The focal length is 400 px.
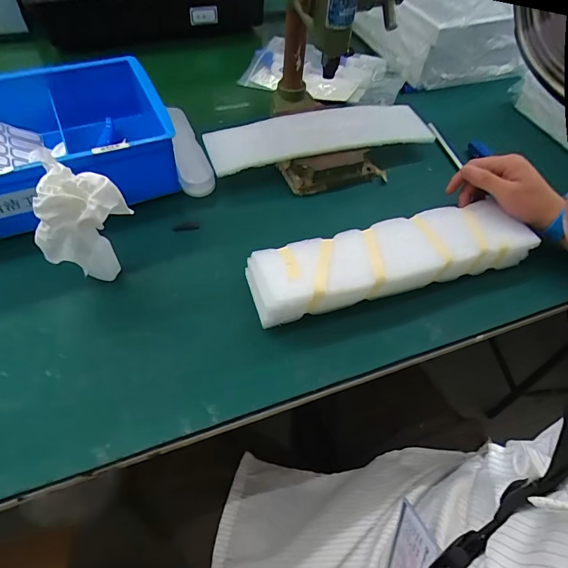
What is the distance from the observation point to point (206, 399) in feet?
1.195

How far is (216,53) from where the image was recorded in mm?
755

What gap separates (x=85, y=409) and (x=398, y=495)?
35.3 cm

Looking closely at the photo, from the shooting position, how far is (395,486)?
0.470 metres

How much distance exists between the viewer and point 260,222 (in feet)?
1.650

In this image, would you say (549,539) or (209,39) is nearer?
(549,539)

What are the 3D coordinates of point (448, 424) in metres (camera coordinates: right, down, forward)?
(0.224, 0.192, 0.538)

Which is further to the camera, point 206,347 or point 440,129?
point 440,129

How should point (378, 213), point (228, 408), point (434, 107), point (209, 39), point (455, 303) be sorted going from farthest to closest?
1. point (209, 39)
2. point (434, 107)
3. point (378, 213)
4. point (455, 303)
5. point (228, 408)

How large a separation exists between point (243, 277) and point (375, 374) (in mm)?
175

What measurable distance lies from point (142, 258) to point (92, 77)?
0.826 ft

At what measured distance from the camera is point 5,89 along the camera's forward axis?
1.538 feet

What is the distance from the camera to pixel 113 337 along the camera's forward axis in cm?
39.2

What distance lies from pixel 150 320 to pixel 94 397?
8.8 centimetres

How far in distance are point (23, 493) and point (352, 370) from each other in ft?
0.968

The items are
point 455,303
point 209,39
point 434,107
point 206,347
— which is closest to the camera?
point 206,347

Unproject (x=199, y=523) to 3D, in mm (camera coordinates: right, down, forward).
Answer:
(-104, 294, 485)

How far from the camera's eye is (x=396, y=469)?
492 millimetres

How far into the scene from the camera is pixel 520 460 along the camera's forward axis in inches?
10.57

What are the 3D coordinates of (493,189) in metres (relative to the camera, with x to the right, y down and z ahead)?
(0.247, -0.112, 0.468)

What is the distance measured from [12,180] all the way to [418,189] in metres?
0.497

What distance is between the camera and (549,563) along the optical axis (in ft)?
0.512
